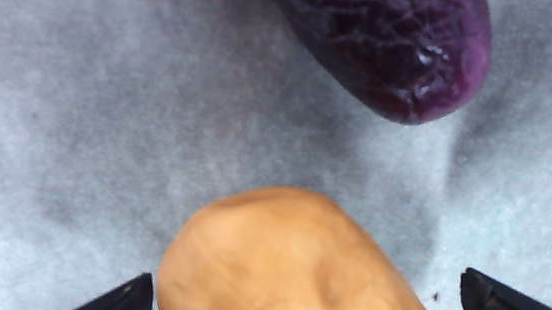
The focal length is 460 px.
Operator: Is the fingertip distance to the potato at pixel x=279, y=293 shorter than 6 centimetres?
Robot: yes
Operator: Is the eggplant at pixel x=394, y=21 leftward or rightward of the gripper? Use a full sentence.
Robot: To reach the eggplant at pixel x=394, y=21, the hand has to go right.
